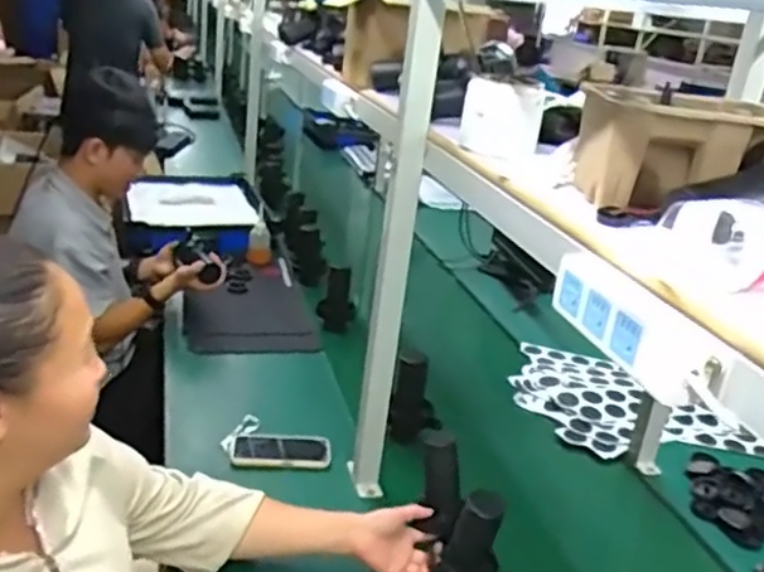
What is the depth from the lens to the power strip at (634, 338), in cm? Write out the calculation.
Edge pixels: (560, 262), (704, 365)
Real span parallel to the image plane ≈ 13.6 cm
Span in pixels = √((704 − 560)² + (365 − 262)²) = 177 px
Focal length ≈ 750 px
Distance = focal length × real span / span in pixels = 750 × 13.6 / 177 = 57.6 cm
